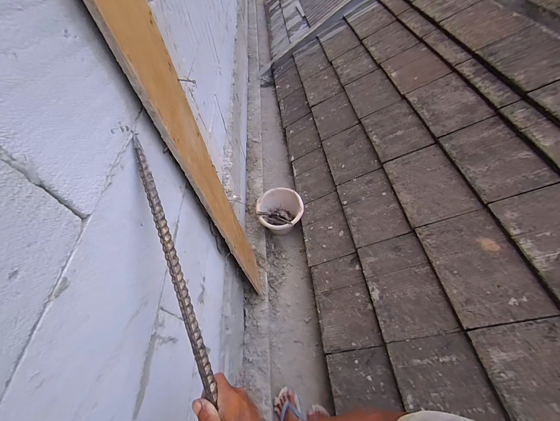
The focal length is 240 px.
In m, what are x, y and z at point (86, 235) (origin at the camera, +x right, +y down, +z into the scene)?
(-0.239, 0.030, 0.297)

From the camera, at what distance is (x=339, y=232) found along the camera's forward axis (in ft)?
4.115

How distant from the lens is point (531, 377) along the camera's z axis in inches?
26.93

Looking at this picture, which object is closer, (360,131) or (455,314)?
(455,314)

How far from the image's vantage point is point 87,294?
286mm

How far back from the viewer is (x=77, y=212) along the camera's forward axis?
0.287 m

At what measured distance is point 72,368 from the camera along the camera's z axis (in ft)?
0.852

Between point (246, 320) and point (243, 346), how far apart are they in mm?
117

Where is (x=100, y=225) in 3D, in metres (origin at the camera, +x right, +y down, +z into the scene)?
(-0.238, 0.020, 0.318)

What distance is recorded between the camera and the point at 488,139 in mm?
1036

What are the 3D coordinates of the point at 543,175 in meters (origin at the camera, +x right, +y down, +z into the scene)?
(0.951, -0.124, 0.865)

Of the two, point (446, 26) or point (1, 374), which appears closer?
point (1, 374)

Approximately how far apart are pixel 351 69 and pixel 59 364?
2093 mm

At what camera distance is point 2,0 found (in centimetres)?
22.7

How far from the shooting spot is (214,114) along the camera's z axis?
1.046m

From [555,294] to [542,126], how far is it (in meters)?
0.625

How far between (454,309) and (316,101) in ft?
5.136

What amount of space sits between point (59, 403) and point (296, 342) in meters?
1.131

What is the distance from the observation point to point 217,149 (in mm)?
1042

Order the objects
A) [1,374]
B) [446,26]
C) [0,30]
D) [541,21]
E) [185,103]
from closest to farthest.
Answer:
[1,374] → [0,30] → [185,103] → [541,21] → [446,26]

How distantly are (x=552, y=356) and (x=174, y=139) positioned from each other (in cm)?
115.8

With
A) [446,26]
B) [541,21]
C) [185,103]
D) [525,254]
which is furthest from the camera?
[446,26]

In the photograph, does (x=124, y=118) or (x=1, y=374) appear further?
(x=124, y=118)
